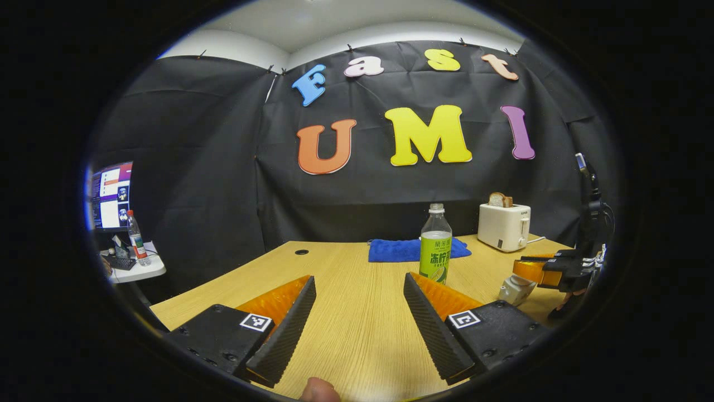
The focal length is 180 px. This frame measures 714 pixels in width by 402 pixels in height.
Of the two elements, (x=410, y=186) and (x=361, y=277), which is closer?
(x=361, y=277)

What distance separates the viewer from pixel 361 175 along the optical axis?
69.9 cm

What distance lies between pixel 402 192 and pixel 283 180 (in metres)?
0.54

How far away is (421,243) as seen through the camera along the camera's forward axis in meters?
0.31

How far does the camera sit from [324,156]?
745 millimetres

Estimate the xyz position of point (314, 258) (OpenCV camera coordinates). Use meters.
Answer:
(-0.138, 0.197, 0.553)

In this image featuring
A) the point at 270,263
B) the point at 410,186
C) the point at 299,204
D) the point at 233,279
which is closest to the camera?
the point at 233,279

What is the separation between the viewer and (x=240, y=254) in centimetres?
68.5

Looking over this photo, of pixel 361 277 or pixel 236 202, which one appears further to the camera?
pixel 236 202

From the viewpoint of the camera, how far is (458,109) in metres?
0.58

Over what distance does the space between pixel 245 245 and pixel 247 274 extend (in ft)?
1.27

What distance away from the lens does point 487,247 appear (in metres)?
0.47

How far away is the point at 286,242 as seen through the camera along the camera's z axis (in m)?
0.74

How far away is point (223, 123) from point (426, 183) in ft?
3.31

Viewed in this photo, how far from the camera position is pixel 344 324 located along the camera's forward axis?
0.761 ft

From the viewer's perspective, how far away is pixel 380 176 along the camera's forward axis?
0.68m

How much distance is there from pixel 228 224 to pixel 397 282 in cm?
74.0

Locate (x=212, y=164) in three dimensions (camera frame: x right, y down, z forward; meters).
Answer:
(-0.656, -0.212, 0.595)

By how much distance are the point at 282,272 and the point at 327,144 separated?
0.61m

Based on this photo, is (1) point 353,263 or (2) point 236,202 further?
(2) point 236,202

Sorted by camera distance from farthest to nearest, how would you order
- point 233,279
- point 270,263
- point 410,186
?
point 410,186 → point 270,263 → point 233,279

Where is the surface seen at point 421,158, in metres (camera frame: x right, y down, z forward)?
(0.252, -0.205, 0.637)

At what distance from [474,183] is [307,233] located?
76.4cm
